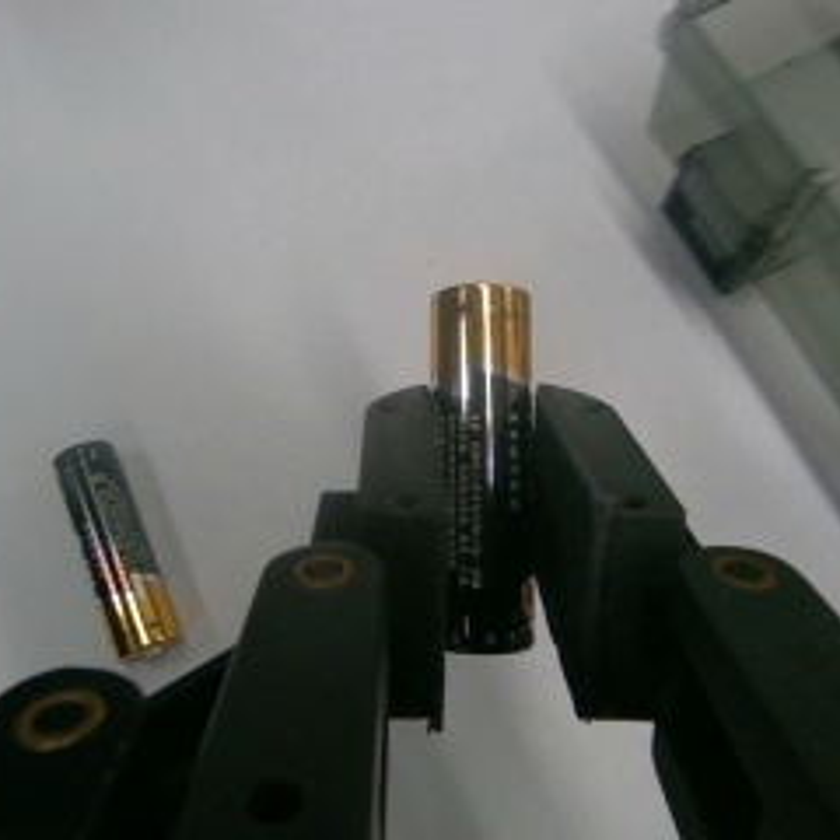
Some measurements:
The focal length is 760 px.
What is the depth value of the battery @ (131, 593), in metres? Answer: I'd estimate 0.163 m.
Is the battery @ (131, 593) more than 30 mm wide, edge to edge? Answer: No.
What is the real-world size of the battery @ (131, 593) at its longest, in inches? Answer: Best guess, 1.9 in.
